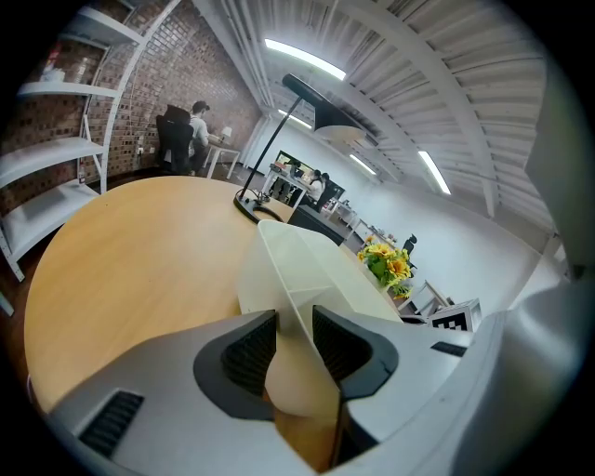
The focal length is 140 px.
How much distance separates the camera from point (416, 179)? Tell me briefly. Answer: The camera is 3.59 m from point (416, 179).
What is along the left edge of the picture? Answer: It is a white shelving unit.
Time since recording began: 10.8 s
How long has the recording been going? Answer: 10.8 s
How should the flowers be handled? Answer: Gently, without crushing the petals.
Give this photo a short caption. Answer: Gripper at work in a shared workspace
How far from the camera would you say point (334, 169) is? Tell me briefly. Answer: Point (334, 169) sits about 5.20 m away.
What's the 3D distance the point at pixel (311, 271) to point (334, 169)? Tell me briefly. Answer: 5.85 m or so.
How far away from the viewer does the point at pixel (311, 271) sit? Tell me briefly. Answer: 0.20 m, roughly.
